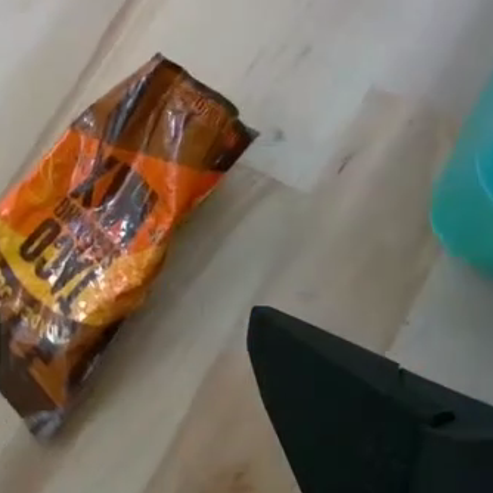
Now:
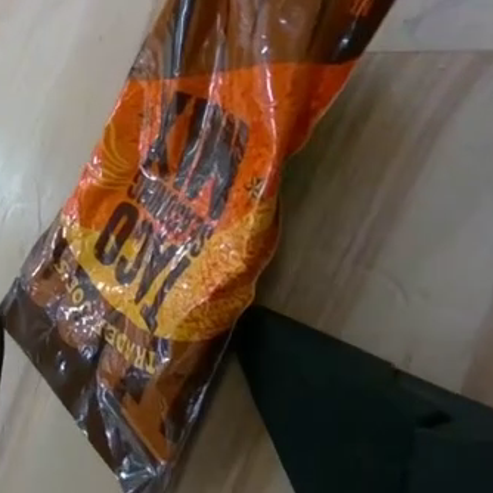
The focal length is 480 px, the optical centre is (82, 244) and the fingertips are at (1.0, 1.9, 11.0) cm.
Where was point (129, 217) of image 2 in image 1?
[52, 230]
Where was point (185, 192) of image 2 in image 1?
[101, 223]
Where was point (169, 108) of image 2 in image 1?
[101, 163]
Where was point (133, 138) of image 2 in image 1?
[66, 173]
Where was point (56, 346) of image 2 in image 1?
out of view
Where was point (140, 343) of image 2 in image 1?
[54, 322]
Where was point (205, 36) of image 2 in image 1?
[139, 127]
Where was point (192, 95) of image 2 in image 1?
[121, 161]
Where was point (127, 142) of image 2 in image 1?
[61, 175]
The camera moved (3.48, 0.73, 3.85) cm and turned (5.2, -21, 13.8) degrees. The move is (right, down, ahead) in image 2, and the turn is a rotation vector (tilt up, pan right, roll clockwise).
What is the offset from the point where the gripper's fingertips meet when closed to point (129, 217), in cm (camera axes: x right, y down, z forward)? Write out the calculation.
Match in image 1: (52, 230)
Lens distortion: small
Corrected for the turn = (52, 230) rotated by (-5.2, 21, -13.8) degrees = (234, 260)
Shift in x = 234 - 129 = 105 px
Pixels from centre = 234 - 82 = 152 px
Depth = (focal length * move right - pixels from centre * move ahead) / shift = (480 * 3.48 - 152 * 3.85) / 105 = (1670.4 - 585.2) / 105 = 1085.2 / 105 = 10.3 cm
Right of the camera = (x - centre x) * depth / focal length = (129 - 82) * 10.3 / 480 = 1.0 cm
Down from the camera = (y - centre y) * depth / focal length = (217 - 244) * 10.3 / 480 = -0.6 cm
Offset = (right, down, depth) - fingertips = (1.0, -0.6, 10.3) - (1.0, 1.9, 11.0) = (0.0, -2.5, -0.7) cm
Between the fingers? no
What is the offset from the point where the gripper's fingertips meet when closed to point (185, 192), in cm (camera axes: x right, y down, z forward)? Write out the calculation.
Match in image 1: (101, 223)
Lens distortion: small
Corrected for the turn = (101, 223) rotated by (-5.2, 21, -13.8) degrees = (286, 240)
Shift in x = 286 - 185 = 101 px
Pixels from centre = 286 - 82 = 204 px
Depth = (focal length * move right - pixels from centre * move ahead) / shift = (480 * 3.48 - 204 * 3.85) / 101 = (1670.4 - 785.4) / 101 = 885 / 101 = 8.8 cm
Right of the camera = (x - centre x) * depth / focal length = (185 - 82) * 8.8 / 480 = 1.9 cm
Down from the camera = (y - centre y) * depth / focal length = (192 - 244) * 8.8 / 480 = -1.0 cm
Offset = (right, down, depth) - fingertips = (1.9, -1.0, 8.8) - (1.0, 1.9, 11.0) = (0.9, -2.9, -2.2) cm
Between the fingers? no
